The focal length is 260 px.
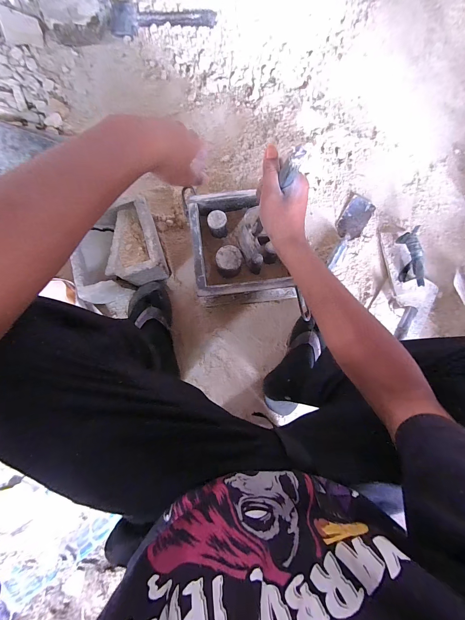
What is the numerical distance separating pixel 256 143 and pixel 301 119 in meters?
0.134

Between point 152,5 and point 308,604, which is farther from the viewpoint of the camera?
point 152,5

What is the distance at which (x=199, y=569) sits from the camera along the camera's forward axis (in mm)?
186

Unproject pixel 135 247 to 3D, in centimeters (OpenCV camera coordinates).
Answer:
(-22.9, -14.7, 62.3)

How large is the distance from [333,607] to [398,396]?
0.206 metres

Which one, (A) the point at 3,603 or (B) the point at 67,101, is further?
(B) the point at 67,101

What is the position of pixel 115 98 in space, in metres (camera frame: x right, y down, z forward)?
(-0.342, -0.619, 0.775)

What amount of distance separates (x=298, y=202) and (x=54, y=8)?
3.259 feet

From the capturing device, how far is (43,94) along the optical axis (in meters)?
0.744

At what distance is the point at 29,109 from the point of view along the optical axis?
0.729 metres

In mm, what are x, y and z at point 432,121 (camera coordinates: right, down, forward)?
(588, -554, 777)

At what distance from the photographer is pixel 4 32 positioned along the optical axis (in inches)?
27.97

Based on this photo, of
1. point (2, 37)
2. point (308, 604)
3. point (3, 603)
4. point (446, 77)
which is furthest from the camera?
point (446, 77)

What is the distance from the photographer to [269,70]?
29.84 inches

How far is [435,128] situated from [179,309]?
2.996 ft

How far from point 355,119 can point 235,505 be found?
967 mm

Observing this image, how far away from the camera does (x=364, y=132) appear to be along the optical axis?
762 millimetres

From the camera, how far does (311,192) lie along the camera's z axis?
0.736 meters

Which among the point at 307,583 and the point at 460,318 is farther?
the point at 460,318

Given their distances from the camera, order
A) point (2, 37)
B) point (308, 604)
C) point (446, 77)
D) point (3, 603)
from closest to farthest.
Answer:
point (308, 604) < point (3, 603) < point (2, 37) < point (446, 77)

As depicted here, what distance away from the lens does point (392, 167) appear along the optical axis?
29.96 inches

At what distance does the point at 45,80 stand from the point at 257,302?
87.1 cm

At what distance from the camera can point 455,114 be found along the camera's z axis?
0.786 meters
